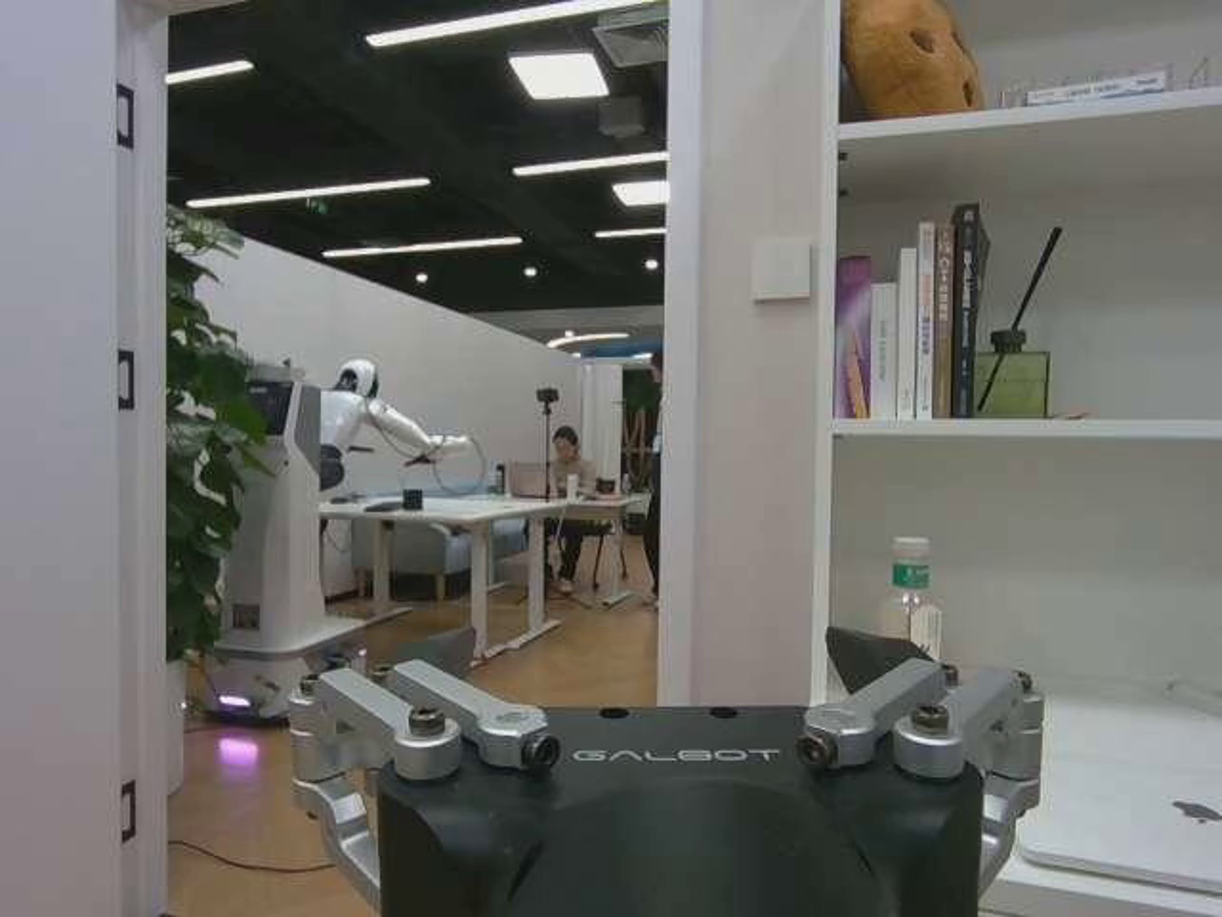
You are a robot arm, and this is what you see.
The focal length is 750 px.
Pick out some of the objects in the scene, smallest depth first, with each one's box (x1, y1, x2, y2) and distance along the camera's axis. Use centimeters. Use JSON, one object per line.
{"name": "silver laptop", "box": [1018, 688, 1222, 894], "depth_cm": 69.4}
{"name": "book", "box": [1025, 69, 1170, 107], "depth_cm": 84.7}
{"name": "clear plastic bottle", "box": [878, 537, 941, 659], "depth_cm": 85.6}
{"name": "book", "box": [951, 203, 989, 418], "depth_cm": 87.5}
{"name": "book", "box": [934, 224, 955, 418], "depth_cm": 88.4}
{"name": "book", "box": [915, 222, 936, 420], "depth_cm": 88.7}
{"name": "book", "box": [895, 248, 916, 420], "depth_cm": 89.8}
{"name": "book", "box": [869, 283, 897, 420], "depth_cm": 91.2}
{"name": "book", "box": [834, 256, 873, 418], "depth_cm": 91.9}
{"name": "white light switch", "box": [752, 237, 811, 302], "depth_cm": 111.9}
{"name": "green potted plant", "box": [166, 206, 263, 791], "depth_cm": 206.7}
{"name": "white humanoid robot", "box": [208, 359, 472, 718], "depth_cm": 267.8}
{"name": "white desk", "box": [319, 497, 567, 659], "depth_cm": 335.7}
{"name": "grey sofa", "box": [351, 520, 527, 602], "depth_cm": 464.2}
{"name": "silver laptop", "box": [506, 462, 546, 499], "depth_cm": 486.8}

